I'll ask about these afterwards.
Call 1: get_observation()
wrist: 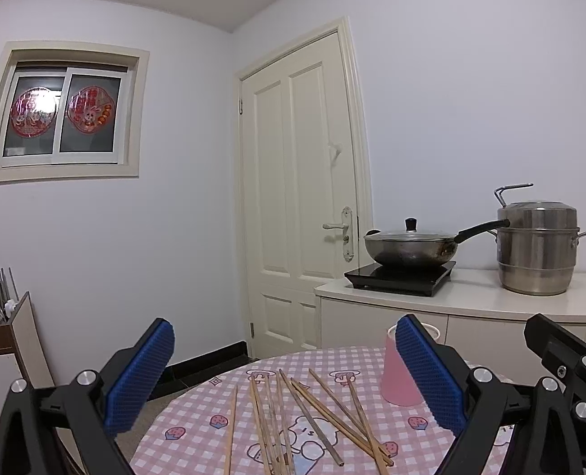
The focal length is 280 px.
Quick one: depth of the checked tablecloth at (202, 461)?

23.7 centimetres

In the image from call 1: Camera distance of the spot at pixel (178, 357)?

154.1 centimetres

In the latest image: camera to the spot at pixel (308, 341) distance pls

152.1 centimetres

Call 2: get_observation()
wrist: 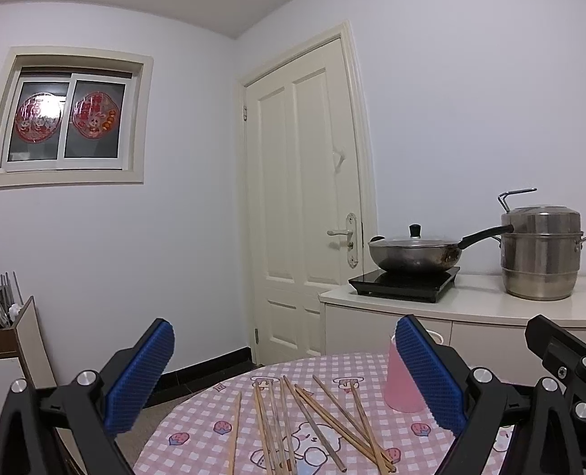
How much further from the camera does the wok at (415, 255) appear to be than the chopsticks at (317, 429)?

41.9 centimetres

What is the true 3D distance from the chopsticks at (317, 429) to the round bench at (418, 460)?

14.6 centimetres

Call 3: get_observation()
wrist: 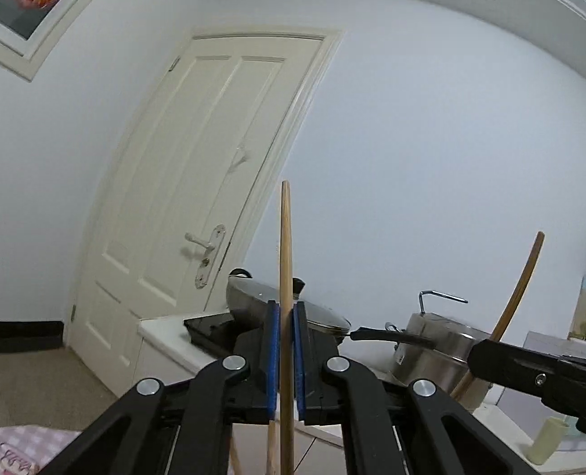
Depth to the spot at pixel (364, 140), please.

95.7 centimetres

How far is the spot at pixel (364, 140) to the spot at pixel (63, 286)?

169.1 centimetres

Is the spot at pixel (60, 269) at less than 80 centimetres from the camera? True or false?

false

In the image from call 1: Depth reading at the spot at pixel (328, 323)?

79.3 centimetres

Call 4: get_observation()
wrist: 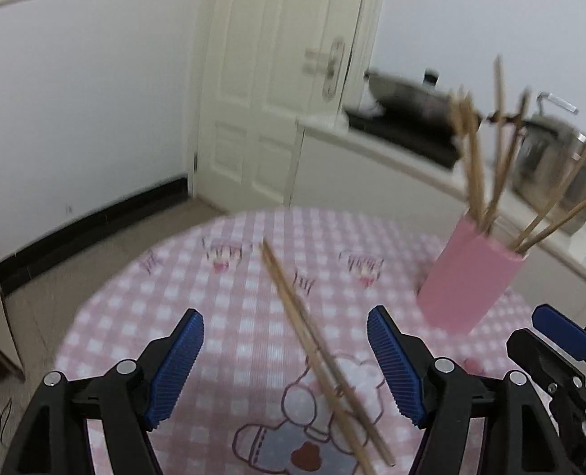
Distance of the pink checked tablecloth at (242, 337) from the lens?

21.0 centimetres

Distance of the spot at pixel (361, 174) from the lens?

54.3 centimetres

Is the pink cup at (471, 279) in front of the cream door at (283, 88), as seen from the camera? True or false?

true

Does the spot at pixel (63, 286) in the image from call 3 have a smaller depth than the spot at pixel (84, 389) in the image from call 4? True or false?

false

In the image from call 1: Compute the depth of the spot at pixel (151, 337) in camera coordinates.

9.1 centimetres

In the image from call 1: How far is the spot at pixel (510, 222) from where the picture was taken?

58.3 centimetres

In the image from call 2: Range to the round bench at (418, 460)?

22.3 centimetres

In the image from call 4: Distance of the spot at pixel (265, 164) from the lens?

130.8 centimetres

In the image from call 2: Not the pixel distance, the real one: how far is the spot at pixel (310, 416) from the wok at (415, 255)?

54.2 centimetres

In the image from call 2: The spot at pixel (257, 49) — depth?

167.6 centimetres

